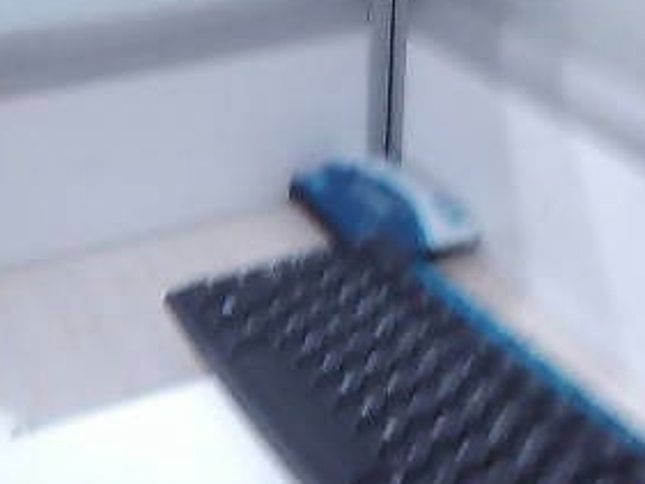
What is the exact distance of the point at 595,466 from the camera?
43.9 cm

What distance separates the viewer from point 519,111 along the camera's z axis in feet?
2.20

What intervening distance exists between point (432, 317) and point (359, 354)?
51 millimetres

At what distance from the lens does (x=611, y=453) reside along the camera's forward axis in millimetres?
447

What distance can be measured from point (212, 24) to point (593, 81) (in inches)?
10.42

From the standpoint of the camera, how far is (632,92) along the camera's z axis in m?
0.58

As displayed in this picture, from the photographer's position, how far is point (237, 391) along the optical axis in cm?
49.8

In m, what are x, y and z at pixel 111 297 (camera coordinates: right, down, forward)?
(-0.144, 0.037, 0.705)

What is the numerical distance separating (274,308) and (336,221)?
8.46 inches

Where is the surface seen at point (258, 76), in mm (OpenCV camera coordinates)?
(-47, -118, 761)

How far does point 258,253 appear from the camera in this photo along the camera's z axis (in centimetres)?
75.5

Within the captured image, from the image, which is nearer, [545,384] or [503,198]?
[545,384]

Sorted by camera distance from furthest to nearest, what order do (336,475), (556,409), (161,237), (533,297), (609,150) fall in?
(161,237), (533,297), (609,150), (556,409), (336,475)

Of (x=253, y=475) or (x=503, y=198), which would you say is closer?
(x=253, y=475)

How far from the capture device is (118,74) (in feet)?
2.34

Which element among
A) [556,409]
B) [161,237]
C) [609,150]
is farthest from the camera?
[161,237]

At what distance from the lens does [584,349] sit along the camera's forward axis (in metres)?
0.65

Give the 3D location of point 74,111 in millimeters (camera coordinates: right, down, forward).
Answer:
(-168, -89, 707)

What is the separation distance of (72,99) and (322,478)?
37.3 centimetres

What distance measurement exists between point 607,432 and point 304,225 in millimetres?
369

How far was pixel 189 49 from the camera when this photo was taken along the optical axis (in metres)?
0.73

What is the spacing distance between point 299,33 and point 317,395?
35.7 centimetres

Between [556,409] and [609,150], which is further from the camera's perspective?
[609,150]
